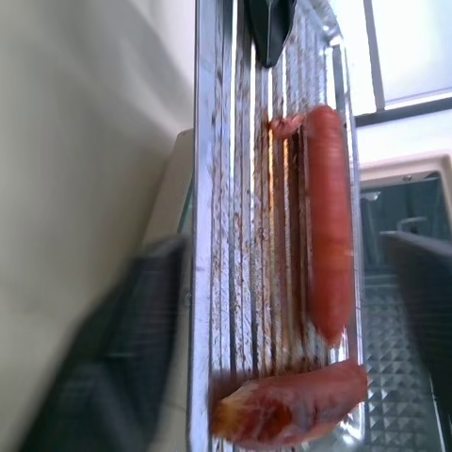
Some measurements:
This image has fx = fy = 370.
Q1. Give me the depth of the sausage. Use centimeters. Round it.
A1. Seen from the camera, the sausage lies at a depth of 17 cm.

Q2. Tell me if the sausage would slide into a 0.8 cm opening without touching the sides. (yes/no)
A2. no

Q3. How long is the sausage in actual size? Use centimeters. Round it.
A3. Measured end to end, the sausage is approximately 11 cm.

